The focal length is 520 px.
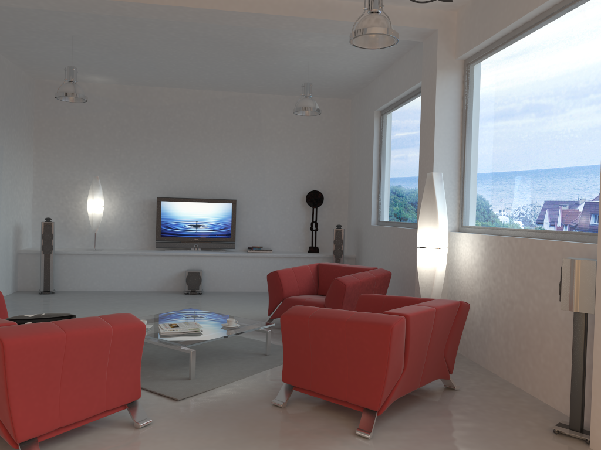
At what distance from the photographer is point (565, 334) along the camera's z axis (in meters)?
3.63

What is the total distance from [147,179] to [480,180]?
6012 mm

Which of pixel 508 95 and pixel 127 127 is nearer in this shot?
pixel 508 95

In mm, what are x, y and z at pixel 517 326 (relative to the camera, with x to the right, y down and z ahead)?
(1753, 816, 4197)

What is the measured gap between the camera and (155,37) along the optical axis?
6.48 meters

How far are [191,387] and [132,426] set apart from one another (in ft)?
2.48

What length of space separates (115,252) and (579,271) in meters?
7.06

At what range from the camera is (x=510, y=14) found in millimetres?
4410

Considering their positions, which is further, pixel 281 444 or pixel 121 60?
pixel 121 60

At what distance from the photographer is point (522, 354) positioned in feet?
13.6

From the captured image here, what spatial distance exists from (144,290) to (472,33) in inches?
246

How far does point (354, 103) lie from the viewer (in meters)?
9.40

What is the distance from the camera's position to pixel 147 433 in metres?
3.13

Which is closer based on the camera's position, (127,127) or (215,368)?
(215,368)

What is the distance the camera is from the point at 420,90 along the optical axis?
6610mm

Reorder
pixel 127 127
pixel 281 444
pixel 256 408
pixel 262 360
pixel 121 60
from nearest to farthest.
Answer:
pixel 281 444 → pixel 256 408 → pixel 262 360 → pixel 121 60 → pixel 127 127

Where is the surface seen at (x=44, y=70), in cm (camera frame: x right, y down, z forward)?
(-403, -244, 818)

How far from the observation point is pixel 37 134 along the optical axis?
28.9ft

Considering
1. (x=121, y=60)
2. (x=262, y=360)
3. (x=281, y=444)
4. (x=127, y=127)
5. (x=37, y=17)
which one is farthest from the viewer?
(x=127, y=127)

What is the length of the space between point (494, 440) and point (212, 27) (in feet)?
16.9

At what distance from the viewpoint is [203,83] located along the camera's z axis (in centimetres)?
876

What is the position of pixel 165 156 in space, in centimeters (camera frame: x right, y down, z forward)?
(-238, -120, 916)

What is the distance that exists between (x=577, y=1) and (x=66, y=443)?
4469 mm
